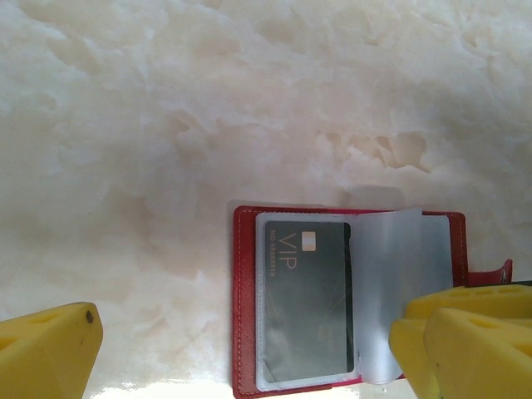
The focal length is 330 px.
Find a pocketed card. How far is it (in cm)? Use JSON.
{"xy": [305, 345], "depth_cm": 18.3}
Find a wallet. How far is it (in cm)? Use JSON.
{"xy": [366, 229], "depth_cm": 19.1}
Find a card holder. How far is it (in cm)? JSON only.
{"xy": [246, 330], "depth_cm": 18.0}
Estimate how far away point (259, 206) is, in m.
0.192
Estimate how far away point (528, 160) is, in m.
0.249
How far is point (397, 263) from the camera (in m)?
0.185
